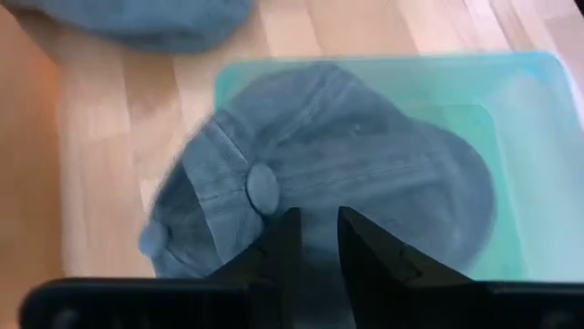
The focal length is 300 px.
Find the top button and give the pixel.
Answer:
(263, 186)

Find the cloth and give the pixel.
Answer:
[366, 156]

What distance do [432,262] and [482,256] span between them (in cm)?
22.7

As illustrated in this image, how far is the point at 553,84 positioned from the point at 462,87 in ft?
0.30

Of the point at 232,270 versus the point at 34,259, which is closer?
the point at 232,270

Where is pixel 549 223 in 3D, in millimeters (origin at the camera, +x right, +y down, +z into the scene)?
(221, 49, 253)

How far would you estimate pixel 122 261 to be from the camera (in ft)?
0.77

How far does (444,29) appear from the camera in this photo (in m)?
0.30

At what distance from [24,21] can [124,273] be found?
0.24 meters

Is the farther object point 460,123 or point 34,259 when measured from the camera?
point 460,123

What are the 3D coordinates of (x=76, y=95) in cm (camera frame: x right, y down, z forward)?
(-20.1, -6.6, 26.9)

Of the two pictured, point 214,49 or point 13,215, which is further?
point 214,49

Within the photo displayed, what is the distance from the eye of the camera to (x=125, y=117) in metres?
0.27

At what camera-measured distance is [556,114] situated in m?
0.28

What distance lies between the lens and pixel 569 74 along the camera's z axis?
0.949ft

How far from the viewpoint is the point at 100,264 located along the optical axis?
0.771 ft

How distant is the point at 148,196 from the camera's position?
0.25m

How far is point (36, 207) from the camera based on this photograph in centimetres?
22.1

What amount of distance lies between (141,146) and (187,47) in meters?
0.10
